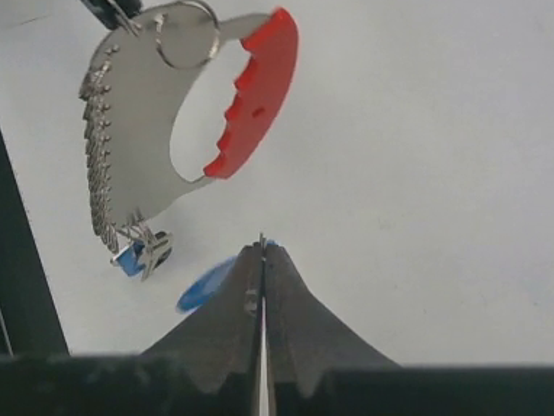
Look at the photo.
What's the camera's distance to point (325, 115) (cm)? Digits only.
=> 43.8
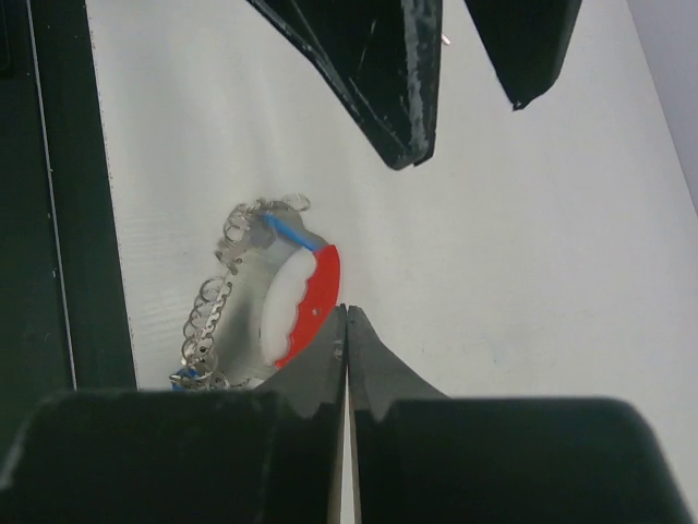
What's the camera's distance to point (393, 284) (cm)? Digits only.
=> 37.5
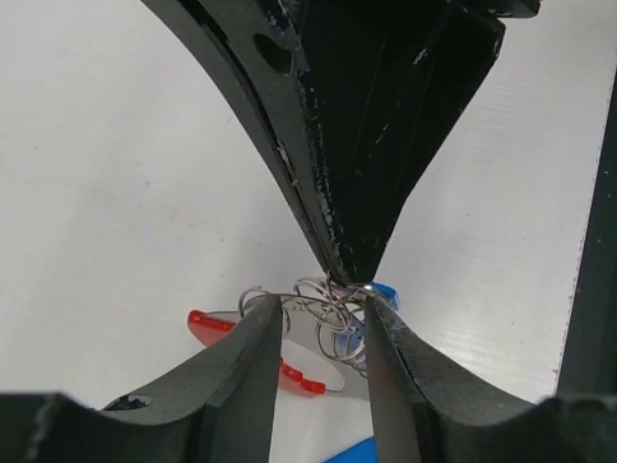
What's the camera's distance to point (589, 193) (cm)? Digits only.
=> 30.9
